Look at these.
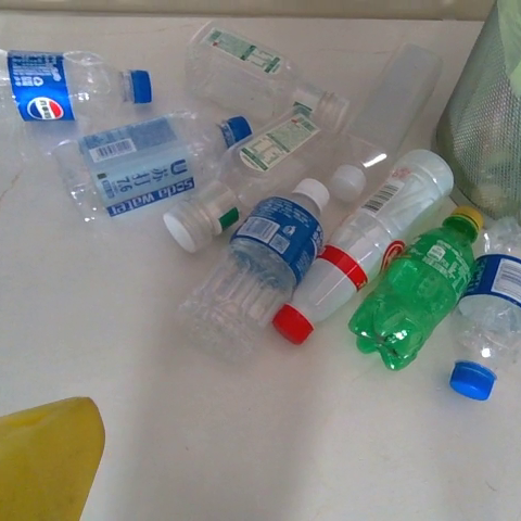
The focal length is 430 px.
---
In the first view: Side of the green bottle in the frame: right.
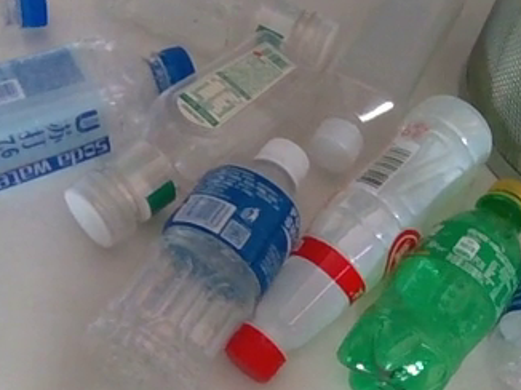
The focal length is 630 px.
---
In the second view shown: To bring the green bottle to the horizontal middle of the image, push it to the left.
